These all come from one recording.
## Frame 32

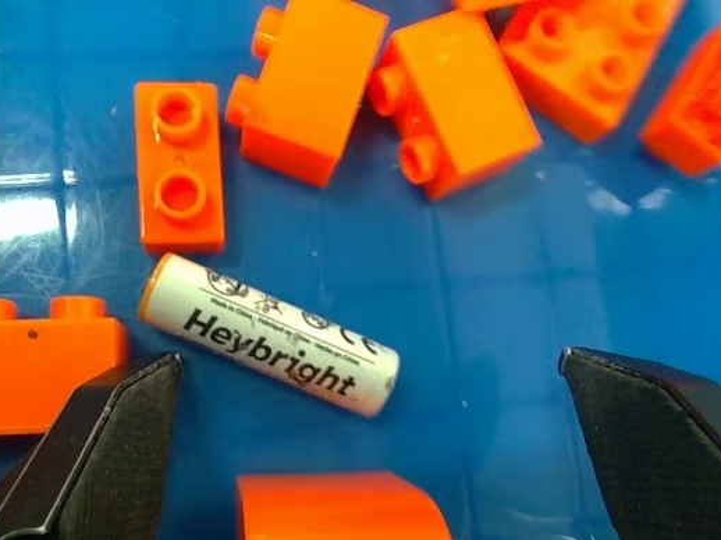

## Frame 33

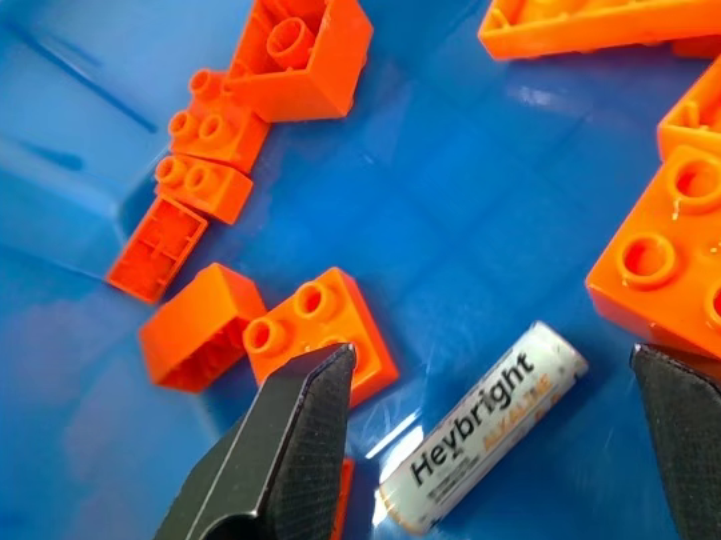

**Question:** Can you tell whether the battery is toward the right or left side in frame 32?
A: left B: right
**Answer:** A: left

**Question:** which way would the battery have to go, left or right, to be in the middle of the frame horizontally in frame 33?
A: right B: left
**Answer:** B: left

